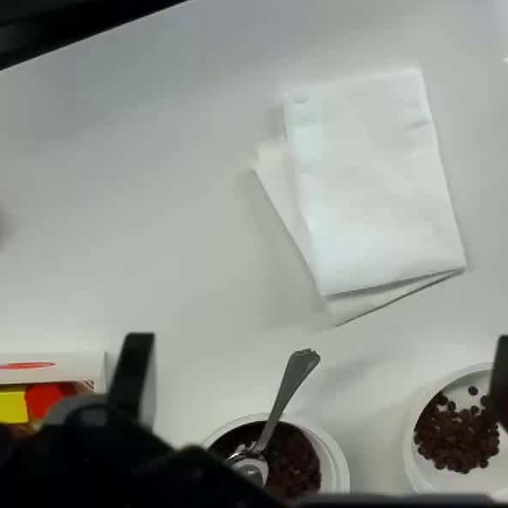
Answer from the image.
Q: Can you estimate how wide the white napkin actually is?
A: ~15.1 centimeters
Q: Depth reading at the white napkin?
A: ~54.5 centimeters
